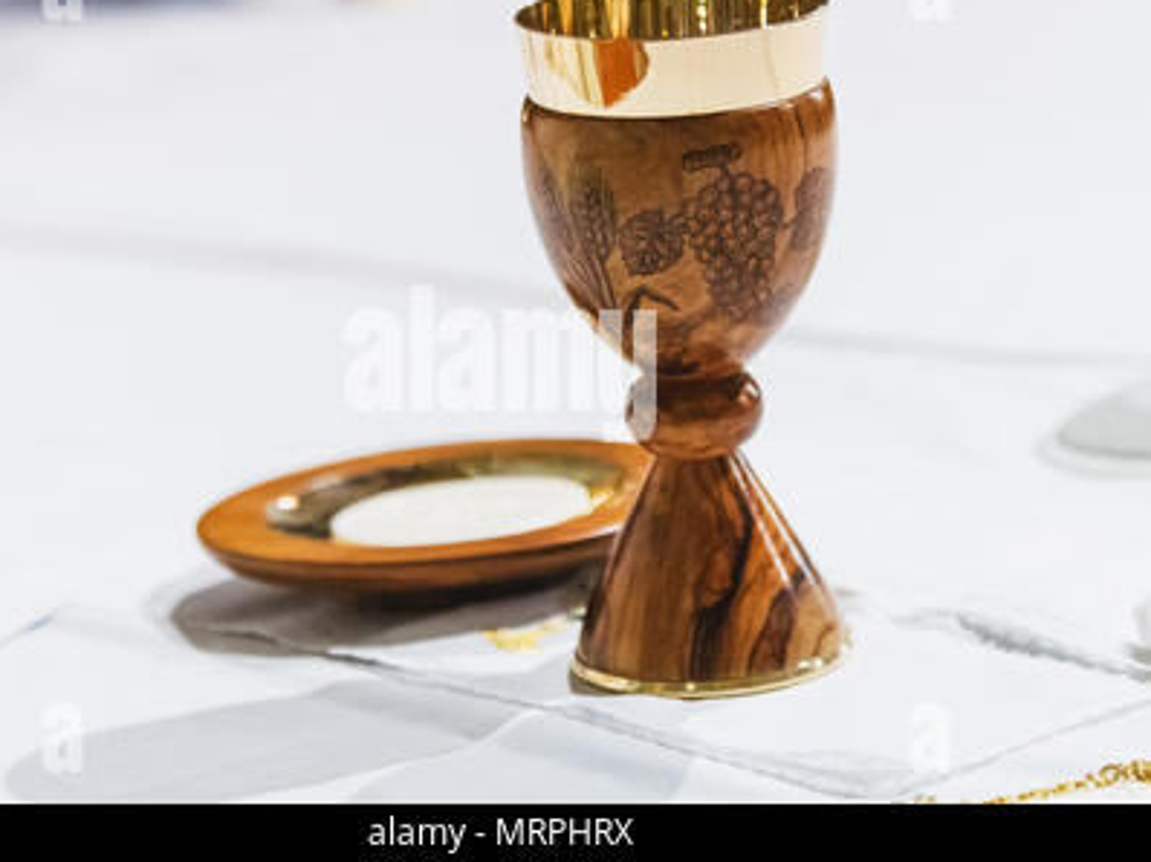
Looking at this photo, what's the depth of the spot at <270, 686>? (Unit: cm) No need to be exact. 101 cm
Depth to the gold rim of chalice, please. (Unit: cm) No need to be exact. 91 cm
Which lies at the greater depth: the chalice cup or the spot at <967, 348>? the spot at <967, 348>
